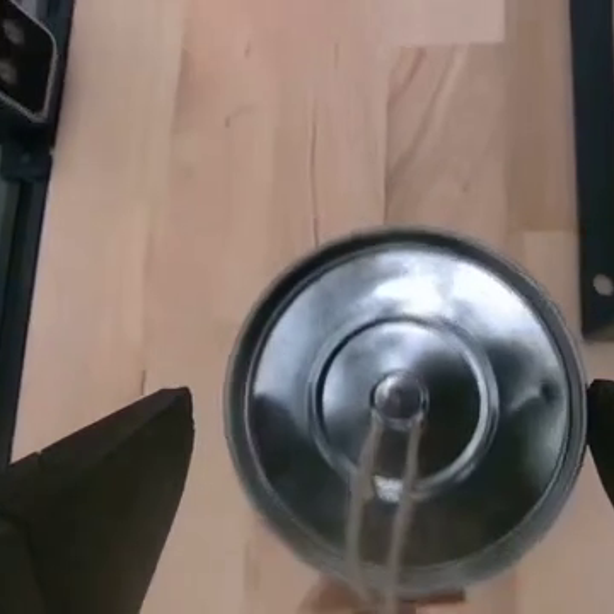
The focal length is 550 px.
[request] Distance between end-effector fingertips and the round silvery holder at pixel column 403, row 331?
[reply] about 17 mm
